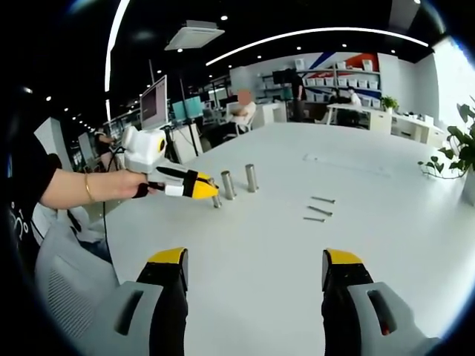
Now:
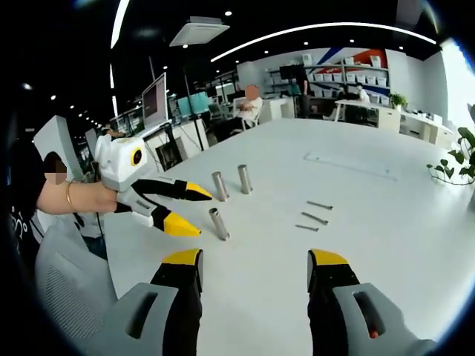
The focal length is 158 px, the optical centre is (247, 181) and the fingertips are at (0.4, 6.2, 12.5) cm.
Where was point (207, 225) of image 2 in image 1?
[216, 220]
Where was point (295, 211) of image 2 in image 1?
[301, 206]
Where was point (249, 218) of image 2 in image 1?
[257, 213]
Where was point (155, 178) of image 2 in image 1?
[171, 166]
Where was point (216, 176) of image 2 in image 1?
[225, 175]
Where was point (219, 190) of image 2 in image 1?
[227, 189]
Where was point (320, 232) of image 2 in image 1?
[326, 223]
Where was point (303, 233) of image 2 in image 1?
[309, 224]
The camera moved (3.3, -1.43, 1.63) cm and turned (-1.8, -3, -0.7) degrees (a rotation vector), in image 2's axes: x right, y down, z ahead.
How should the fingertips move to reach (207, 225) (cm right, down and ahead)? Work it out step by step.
Match in image 1: (216, 220)
Lens distortion: too large to triangulate
Depth ~ 28.3 cm
Right of the camera ~ -7.6 cm
Down from the camera ~ 8.3 cm
Offset = (right, down, depth) - fingertips = (-7.6, 8.3, 28.3) - (0.4, 6.2, 12.5) = (-8.0, 2.1, 15.8) cm
Between the fingers? no
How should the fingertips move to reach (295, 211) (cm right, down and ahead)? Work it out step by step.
Match in image 1: (301, 206)
Lens distortion: small
With the camera's turn undone = (301, 206) rotated by (1.8, 3, 0.7) degrees = (310, 202)
Disparity in x = 310 - 295 = 15 px
Pixels from centre = 310 - 247 = 63 px
Depth = (focal length * move right - pixels from centre * move ahead) / disparity = (158 * 3.3 - 63 * 1.63) / 15 = (521.4 - 102.69) / 15 = 418.71 / 15 = 27.9 cm
Right of the camera ~ 8.9 cm
Down from the camera ~ 5.6 cm
Offset = (right, down, depth) - fingertips = (8.9, 5.6, 27.9) - (0.4, 6.2, 12.5) = (8.5, -0.6, 15.4) cm
Between the fingers? no
